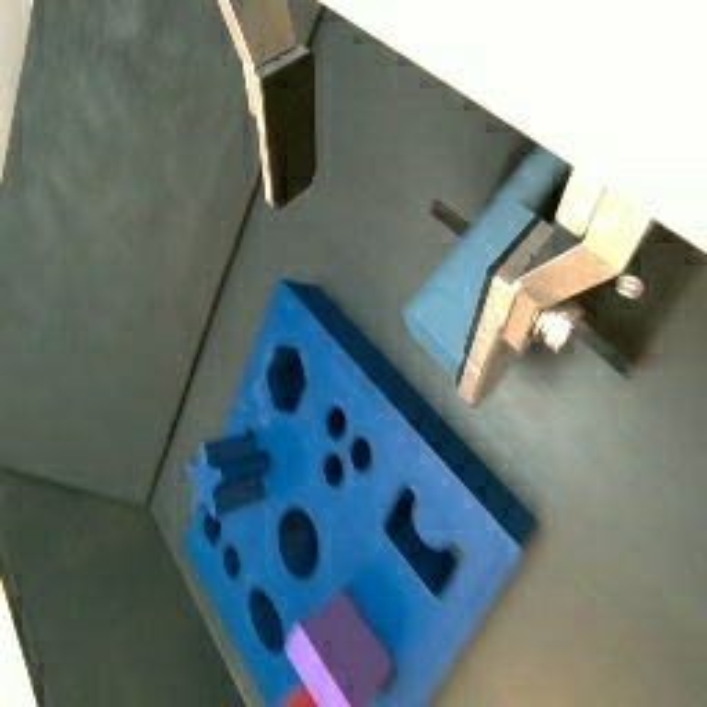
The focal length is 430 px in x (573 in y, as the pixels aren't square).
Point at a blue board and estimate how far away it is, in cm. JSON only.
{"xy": [368, 495], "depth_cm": 30.4}
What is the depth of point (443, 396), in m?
0.324
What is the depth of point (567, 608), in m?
0.277
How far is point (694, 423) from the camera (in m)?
0.241
